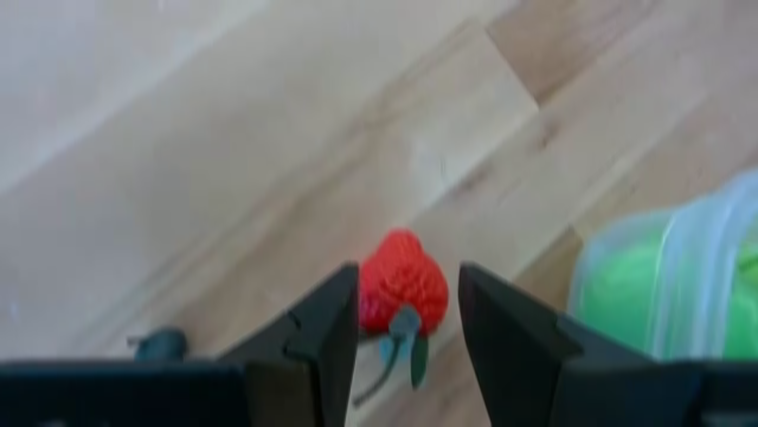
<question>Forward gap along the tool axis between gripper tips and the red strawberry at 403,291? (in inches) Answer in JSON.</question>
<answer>{"answer_in": 0.4}</answer>
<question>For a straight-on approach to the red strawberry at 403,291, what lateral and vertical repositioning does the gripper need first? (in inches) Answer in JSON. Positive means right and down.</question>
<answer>{"right_in": -0.1, "down_in": 0.3}</answer>
